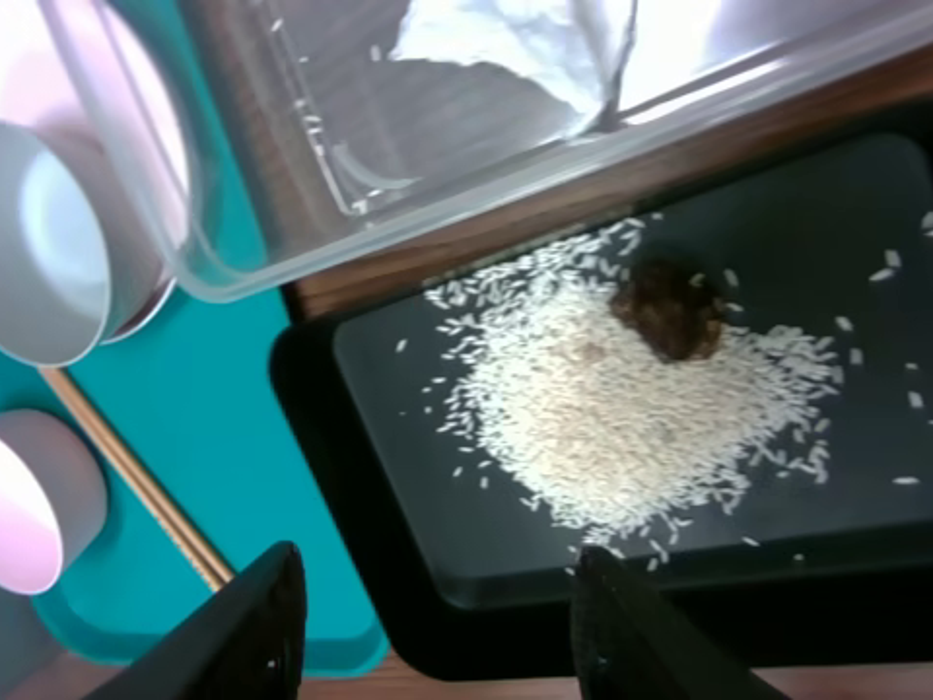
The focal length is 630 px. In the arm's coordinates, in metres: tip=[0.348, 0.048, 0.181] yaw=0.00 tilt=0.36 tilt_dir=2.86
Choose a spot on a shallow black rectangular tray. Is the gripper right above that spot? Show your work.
Shallow black rectangular tray: at (932, 590)
Where the gripper would land: (591, 294)
Offset right in the image ≈ 0.139 m
Offset up in the image ≈ -0.104 m
Image right, in the arm's axes = (cos(yaw), sin(yaw)) = (cos(0.00), sin(0.00)) = (1.000, 0.000)
Image up, in the arm's axes = (-sin(yaw), cos(yaw)) = (0.000, 1.000)
Move = offset right · image right + offset up · image up = 0.139 · (1.000, 0.000) + (-0.104) · (0.000, 1.000) = (0.139, -0.104) m
Target = tip + move = (0.348, 0.048) + (0.139, -0.104) = (0.487, -0.056) m
Distance to move = √(0.139² + (-0.104)²) = 0.174 m
Lined up (within 0.02 m)? 0.174 ≥ 0.02, so no
